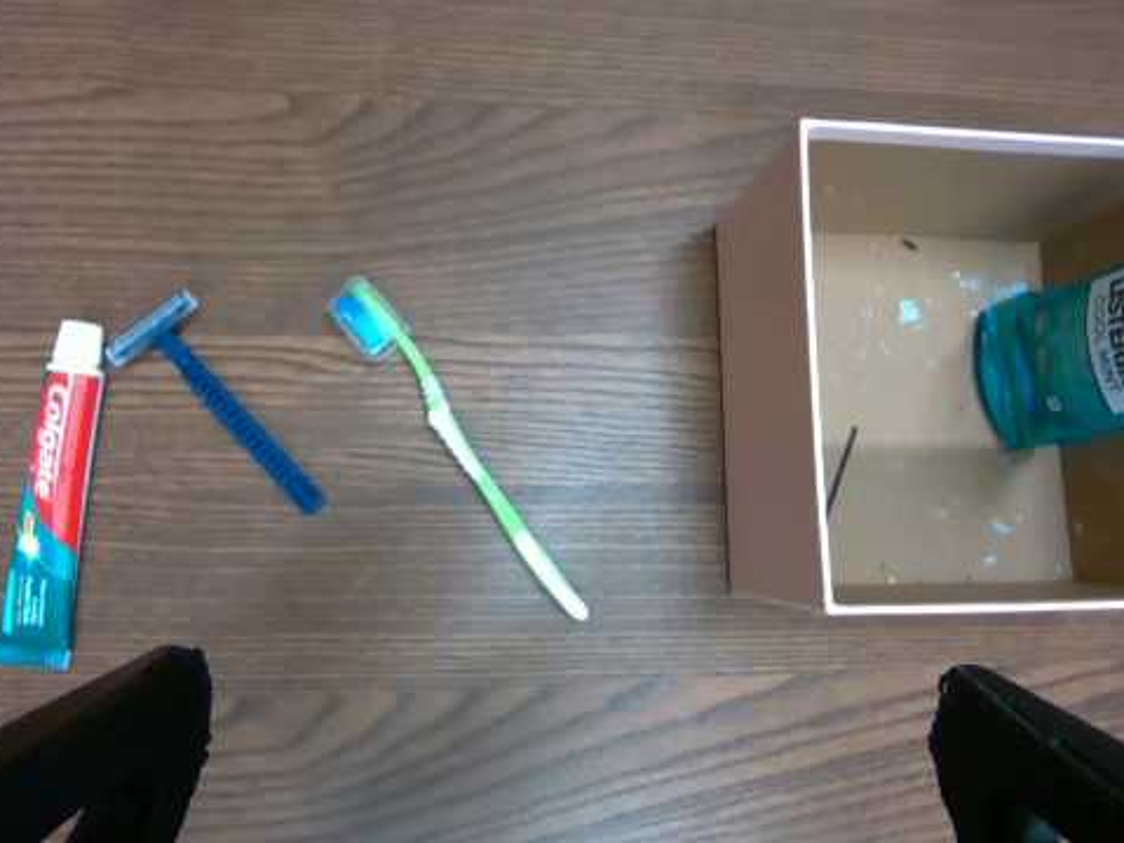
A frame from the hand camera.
Query: If I pad the canvas so the toothpaste tube ends up centred, which side needs the extra padding, right or left?
[a] right [b] left
Result: b
Query: Should a person facing the camera turn left to look at the toothpaste tube?
[a] no [b] yes
Result: a
